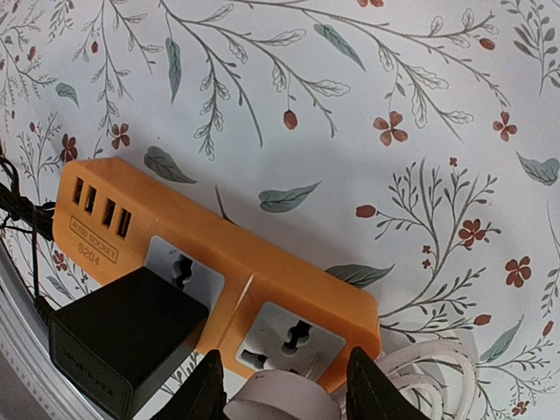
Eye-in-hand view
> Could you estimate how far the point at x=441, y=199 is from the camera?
11.4 cm
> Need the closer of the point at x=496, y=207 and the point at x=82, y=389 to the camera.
The point at x=82, y=389
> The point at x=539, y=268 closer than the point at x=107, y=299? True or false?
False
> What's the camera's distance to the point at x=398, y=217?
11.9 cm
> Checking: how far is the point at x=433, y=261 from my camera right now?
11.8 cm
